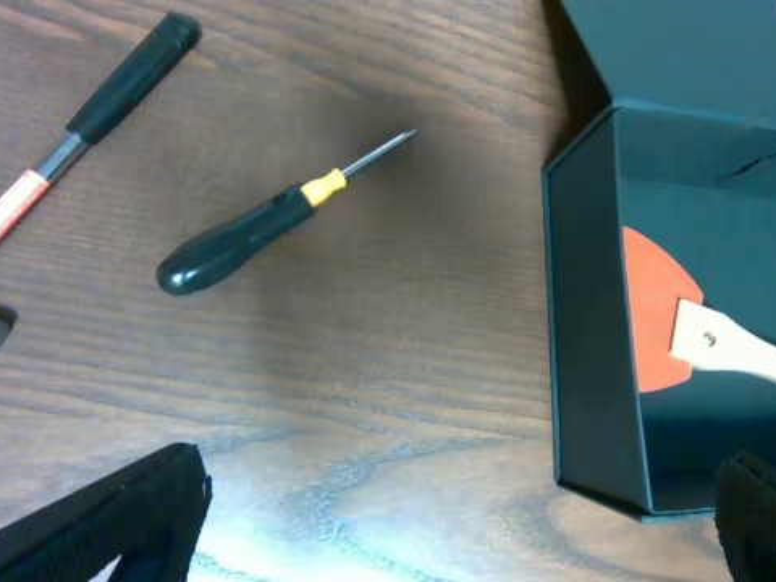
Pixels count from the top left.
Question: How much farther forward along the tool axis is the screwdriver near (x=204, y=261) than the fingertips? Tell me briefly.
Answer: 15.1 centimetres ahead.

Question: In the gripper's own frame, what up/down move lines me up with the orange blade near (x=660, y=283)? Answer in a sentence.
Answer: It's 5.8 centimetres down in the gripper's frame.

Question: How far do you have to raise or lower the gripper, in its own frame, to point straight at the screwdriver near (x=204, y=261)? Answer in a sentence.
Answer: It's 2.1 centimetres down.

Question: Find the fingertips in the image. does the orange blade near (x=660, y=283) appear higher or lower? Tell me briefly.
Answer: The orange blade near (x=660, y=283) is higher in the image.

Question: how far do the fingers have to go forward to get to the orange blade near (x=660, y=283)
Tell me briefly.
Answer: Around 20.8 centimetres forward.

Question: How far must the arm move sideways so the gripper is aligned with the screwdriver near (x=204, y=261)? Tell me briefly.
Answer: Best guess: 11.9 centimetres left.

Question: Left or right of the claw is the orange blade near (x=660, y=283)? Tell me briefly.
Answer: right

